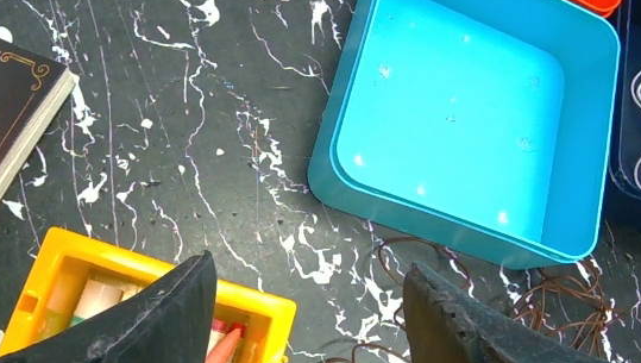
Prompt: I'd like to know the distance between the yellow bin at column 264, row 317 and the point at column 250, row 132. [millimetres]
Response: Just about 139 millimetres.

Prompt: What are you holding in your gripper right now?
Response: Nothing, as far as I can see.

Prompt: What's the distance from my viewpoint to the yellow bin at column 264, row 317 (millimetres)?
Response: 246 millimetres or so.

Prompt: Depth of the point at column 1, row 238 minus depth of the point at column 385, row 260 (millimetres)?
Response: Estimated -61 millimetres.

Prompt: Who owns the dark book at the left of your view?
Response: Can't tell from the photo.

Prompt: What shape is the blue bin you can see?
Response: It is roughly rectangular with rounded corners.

